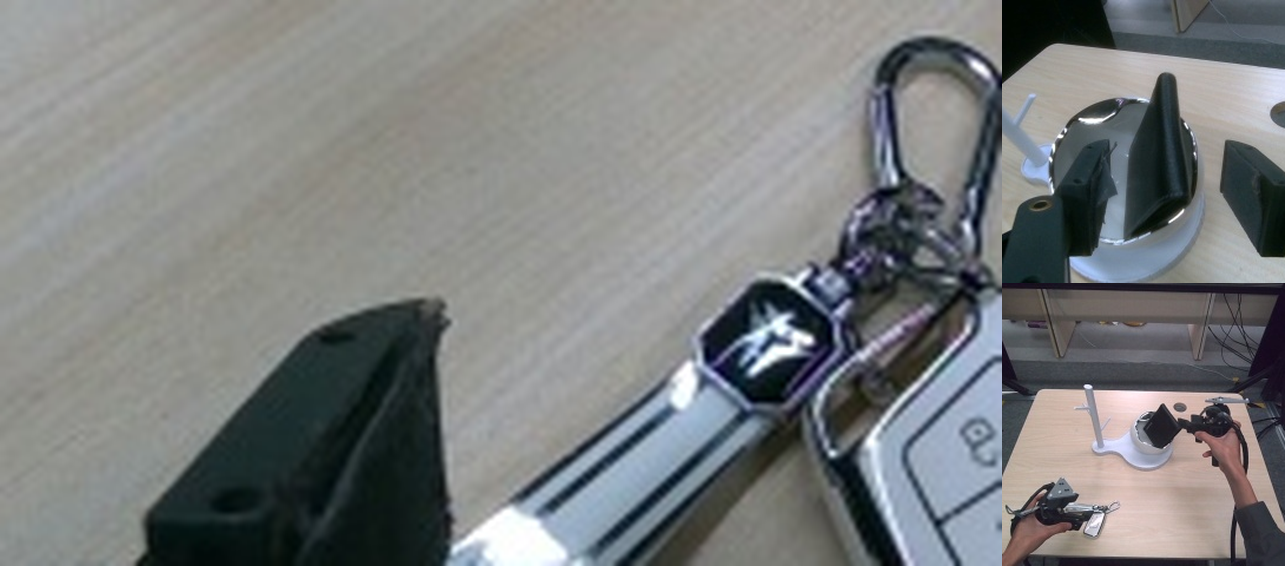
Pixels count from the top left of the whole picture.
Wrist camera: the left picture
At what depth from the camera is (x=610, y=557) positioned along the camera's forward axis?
0.137 meters

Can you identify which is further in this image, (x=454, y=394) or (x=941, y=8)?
(x=941, y=8)

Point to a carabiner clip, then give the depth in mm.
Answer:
[941, 139], 173 mm

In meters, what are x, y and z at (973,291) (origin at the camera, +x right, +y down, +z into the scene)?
(0.062, 0.001, 0.143)

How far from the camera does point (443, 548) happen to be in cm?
10.0

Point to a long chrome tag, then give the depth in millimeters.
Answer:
[595, 542], 137 millimeters

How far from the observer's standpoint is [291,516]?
0.238ft

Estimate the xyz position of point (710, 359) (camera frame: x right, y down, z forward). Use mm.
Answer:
(28, 10, 149)

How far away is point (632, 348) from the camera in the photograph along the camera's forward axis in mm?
163

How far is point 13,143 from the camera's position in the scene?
0.616ft

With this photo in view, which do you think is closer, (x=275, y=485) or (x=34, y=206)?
(x=275, y=485)

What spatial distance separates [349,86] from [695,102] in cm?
5.5

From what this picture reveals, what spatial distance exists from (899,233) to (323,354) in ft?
0.307

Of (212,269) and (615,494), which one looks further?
(212,269)

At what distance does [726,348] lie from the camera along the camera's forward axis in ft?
0.489

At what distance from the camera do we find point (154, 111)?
188 mm

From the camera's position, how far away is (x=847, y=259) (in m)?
0.154

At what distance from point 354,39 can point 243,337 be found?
2.10 inches

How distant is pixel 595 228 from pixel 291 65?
57 millimetres
